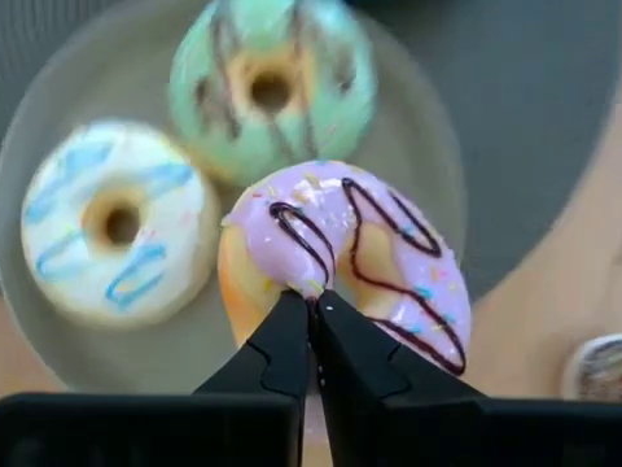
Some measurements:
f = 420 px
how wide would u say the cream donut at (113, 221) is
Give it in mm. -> 74 mm
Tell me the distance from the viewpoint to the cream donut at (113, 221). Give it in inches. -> 6.6 in
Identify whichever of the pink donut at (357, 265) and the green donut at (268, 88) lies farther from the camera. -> The green donut
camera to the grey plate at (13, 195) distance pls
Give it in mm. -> 174 mm
